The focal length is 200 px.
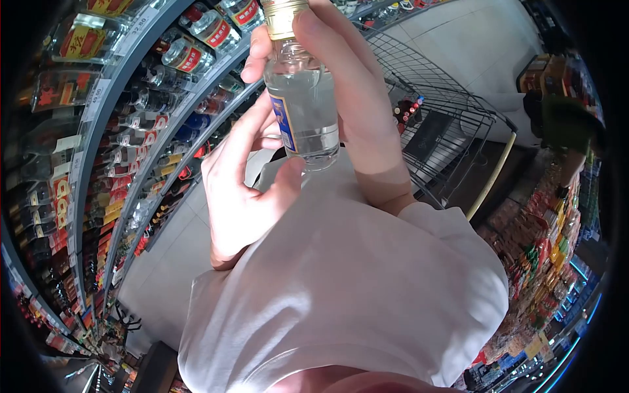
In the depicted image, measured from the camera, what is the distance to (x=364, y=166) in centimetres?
25.6

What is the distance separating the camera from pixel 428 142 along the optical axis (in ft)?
2.398

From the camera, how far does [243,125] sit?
14.4 cm

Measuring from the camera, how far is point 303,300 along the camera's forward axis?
0.608ft

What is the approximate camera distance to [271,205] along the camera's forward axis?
6.52 inches

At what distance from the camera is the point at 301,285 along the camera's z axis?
0.653 feet

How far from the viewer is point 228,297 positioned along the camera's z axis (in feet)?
0.741

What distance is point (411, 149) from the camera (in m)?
0.802

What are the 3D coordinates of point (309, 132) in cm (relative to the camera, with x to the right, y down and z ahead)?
(0.2, -5.5, 16.3)

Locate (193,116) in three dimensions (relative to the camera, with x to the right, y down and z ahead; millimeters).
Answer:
(-468, -340, 693)

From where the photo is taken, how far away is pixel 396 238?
219 millimetres

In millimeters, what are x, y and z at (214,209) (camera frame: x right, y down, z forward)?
(-88, 11, 178)
